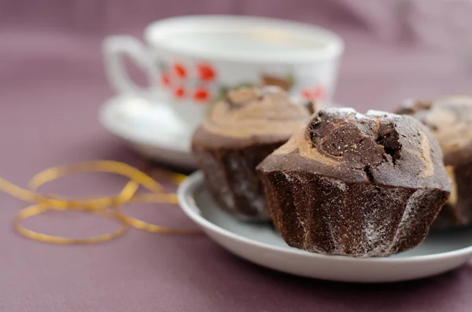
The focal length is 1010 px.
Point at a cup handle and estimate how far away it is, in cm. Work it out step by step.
Pixel: (119, 66)
Edge pixels: (109, 37), (146, 91)
Size in pixels = √((146 - 109)² + (91 - 37)²) = 65 px
Actual size ≈ 3.3 cm
Depth = focal length · actual size / size in pixels = 1010 · 3.3 / 65 = 51.3 cm
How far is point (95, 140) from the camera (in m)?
0.50
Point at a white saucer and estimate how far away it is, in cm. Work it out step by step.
Pixel: (149, 129)
Edge pixels: (105, 103), (195, 163)
Size in pixels = √((195 - 105)² + (163 - 103)²) = 108 px
Actual size ≈ 5.2 cm
Depth = focal length · actual size / size in pixels = 1010 · 5.2 / 108 = 48.6 cm
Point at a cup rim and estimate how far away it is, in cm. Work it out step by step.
Pixel: (246, 23)
Edge pixels: (145, 31), (344, 45)
Size in pixels = √((344 - 145)² + (45 - 31)²) = 199 px
Actual size ≈ 9.7 cm
Depth = focal length · actual size / size in pixels = 1010 · 9.7 / 199 = 49.2 cm
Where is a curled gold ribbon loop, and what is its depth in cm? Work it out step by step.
Pixel: (67, 240)
Edge pixels: (13, 225), (127, 231)
Size in pixels = √((127 - 13)² + (231 - 225)²) = 114 px
Actual size ≈ 4.5 cm
Depth = focal length · actual size / size in pixels = 1010 · 4.5 / 114 = 39.9 cm
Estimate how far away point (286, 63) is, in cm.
45.5
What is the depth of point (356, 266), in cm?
34.9
